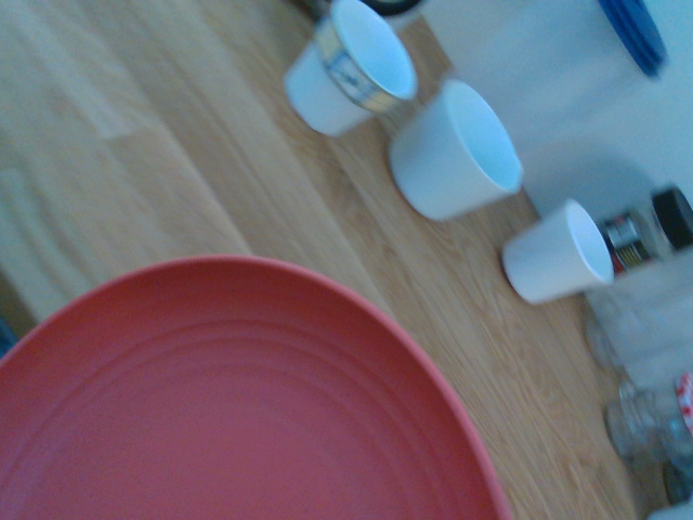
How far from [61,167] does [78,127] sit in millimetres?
32

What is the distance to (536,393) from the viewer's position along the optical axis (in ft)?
2.04

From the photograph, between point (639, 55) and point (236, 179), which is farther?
point (639, 55)

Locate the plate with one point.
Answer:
(232, 395)

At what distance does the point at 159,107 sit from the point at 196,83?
0.152 ft

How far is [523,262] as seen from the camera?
25.70 inches

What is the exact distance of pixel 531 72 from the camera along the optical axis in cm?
81.1

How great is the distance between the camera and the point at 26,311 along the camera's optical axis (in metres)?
0.32

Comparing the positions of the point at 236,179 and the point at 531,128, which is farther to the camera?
the point at 531,128

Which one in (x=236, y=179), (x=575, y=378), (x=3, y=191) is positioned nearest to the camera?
(x=3, y=191)

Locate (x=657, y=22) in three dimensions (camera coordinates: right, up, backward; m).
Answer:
(0.344, 0.257, -0.735)

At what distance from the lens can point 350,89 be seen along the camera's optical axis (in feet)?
1.66

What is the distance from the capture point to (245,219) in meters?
0.44

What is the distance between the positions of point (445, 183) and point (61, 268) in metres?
0.33

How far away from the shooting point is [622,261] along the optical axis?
734 mm

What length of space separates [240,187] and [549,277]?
1.097 ft

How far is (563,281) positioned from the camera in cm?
63.3

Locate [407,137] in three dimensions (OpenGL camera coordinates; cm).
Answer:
(5.3, 10.4, -58.3)
